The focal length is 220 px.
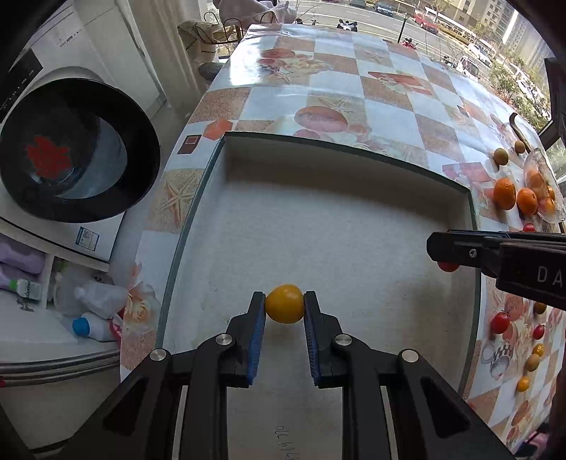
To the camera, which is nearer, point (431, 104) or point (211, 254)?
point (211, 254)

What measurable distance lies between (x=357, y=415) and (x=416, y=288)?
0.414ft

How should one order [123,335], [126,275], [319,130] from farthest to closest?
[126,275], [319,130], [123,335]

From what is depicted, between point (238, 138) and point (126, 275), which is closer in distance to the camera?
point (238, 138)

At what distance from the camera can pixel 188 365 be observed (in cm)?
6.5

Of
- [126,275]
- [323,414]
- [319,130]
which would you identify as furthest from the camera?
[126,275]

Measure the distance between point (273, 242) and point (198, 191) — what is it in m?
0.062

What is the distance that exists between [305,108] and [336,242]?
145 mm

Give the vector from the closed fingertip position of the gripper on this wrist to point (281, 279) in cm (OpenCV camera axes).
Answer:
(-0.2, -1.0, 1.4)

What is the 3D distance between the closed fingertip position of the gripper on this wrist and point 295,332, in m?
0.026

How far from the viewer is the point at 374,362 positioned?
64 millimetres

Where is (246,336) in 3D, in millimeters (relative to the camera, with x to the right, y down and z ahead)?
(-16, 38, 81)

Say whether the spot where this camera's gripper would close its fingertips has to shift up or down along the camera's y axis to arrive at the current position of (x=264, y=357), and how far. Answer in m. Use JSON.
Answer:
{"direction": "down", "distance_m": 0.041}

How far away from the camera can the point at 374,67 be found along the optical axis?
0.227 m

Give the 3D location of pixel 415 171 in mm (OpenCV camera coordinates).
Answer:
(99, -53, 138)

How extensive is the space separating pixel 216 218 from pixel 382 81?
0.279 metres

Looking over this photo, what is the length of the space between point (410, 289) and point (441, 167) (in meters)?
0.137

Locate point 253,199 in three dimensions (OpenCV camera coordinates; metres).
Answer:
(-0.024, -0.032, 0.163)

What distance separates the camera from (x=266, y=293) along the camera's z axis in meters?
0.142

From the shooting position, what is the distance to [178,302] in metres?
0.122

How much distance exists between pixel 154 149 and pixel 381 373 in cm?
51.4

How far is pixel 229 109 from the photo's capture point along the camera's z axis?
19.8 centimetres

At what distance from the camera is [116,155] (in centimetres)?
40.4

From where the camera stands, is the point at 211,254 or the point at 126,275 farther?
the point at 126,275

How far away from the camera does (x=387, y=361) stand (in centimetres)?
6.7

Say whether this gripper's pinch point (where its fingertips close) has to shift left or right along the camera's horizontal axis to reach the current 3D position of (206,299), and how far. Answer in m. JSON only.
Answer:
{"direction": "left", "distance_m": 0.055}

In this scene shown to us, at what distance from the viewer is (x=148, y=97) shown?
796mm
